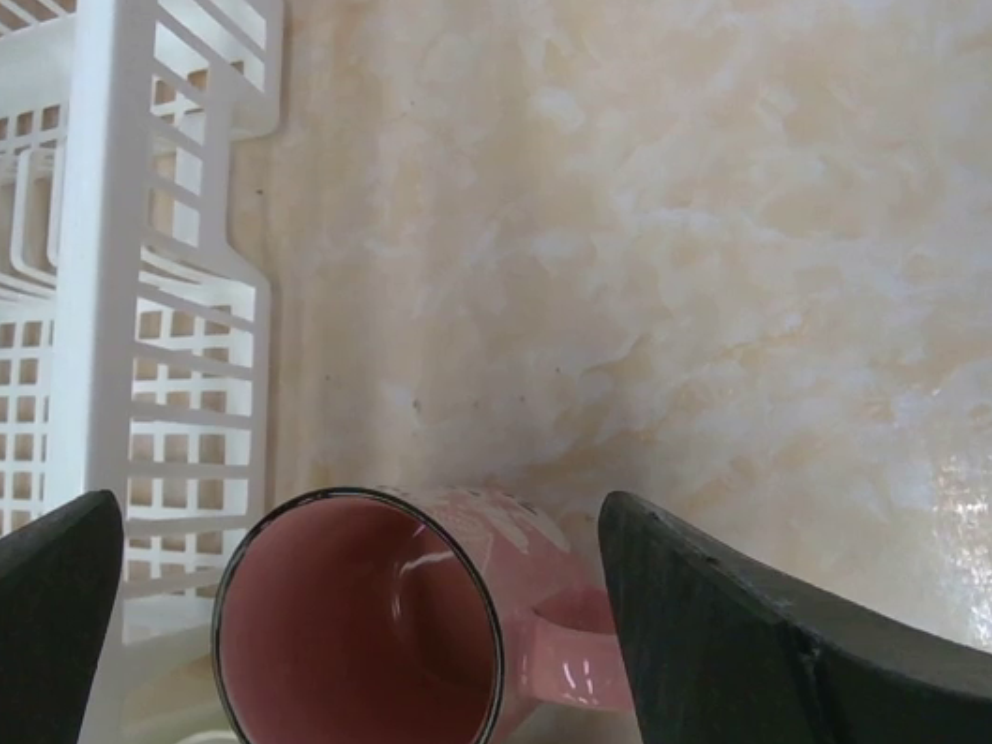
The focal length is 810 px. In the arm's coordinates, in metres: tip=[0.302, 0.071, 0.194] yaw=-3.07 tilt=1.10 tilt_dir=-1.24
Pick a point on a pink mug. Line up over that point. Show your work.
Pink mug: at (417, 615)
Where the gripper would land: (540, 519)
Error right in the image ≈ -0.062 m
Error up in the image ≈ -0.037 m
Image right, in the arm's axes = (cos(yaw), sin(yaw)) = (cos(-3.07), sin(-3.07)) = (-0.997, -0.072)
Image up, in the arm's axes = (-sin(yaw), cos(yaw)) = (0.072, -0.997)
Move = error right × image right + error up × image up = -0.062 × (-0.997, -0.072) + (-0.037) × (0.072, -0.997) = (0.059, 0.041) m
Goal = tip + move = (0.302, 0.071) + (0.059, 0.041) = (0.361, 0.112) m
Distance to move = √(0.059² + 0.041²) = 0.072 m
Lined up already (within 0.02 m)? 0.072 ≥ 0.02, so no
